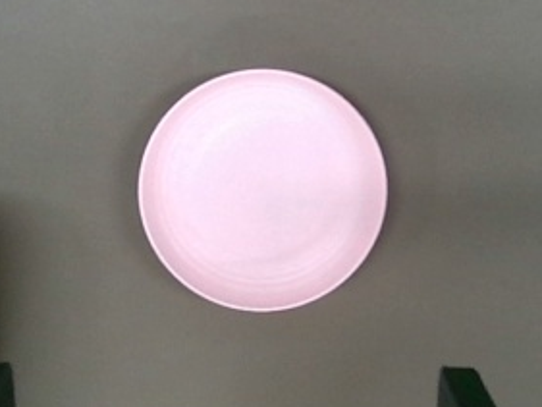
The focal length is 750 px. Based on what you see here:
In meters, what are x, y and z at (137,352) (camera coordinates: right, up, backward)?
(-0.114, -0.126, -0.655)

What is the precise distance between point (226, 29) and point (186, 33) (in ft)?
0.106

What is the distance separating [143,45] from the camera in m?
0.587

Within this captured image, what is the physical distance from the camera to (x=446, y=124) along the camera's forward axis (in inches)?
23.86

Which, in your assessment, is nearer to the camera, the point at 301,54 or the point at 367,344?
the point at 301,54

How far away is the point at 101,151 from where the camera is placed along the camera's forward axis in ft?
1.998

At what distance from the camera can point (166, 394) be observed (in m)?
0.665

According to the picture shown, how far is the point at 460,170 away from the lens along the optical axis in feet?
2.022

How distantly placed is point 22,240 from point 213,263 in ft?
0.527

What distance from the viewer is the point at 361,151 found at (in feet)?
1.985

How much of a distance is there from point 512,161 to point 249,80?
0.226 m

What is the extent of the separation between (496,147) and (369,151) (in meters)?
0.106

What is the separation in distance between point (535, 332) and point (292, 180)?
0.819ft

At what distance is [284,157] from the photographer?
610 millimetres

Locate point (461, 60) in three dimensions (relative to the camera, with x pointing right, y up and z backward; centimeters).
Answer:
(15.3, 11.5, -59.3)

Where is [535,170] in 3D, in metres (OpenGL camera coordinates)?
(0.218, 0.028, -0.617)

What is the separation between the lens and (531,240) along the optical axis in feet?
2.074

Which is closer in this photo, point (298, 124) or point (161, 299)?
point (298, 124)

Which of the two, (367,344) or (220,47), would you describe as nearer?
(220,47)

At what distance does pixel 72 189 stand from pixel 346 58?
0.814ft

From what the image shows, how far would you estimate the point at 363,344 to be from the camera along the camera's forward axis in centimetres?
65.5
